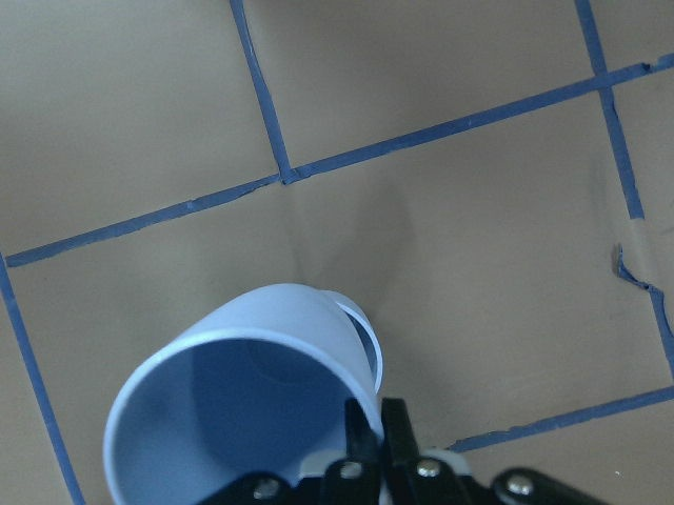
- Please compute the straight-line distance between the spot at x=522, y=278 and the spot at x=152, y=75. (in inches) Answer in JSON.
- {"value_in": 12.6}
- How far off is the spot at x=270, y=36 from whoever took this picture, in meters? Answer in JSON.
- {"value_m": 0.364}
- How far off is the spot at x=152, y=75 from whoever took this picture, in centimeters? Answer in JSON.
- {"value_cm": 37.1}
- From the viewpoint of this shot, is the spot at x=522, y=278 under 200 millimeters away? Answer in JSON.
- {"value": false}
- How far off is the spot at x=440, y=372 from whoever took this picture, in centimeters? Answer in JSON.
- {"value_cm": 37.3}
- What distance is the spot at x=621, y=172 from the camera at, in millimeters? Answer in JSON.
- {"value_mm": 355}
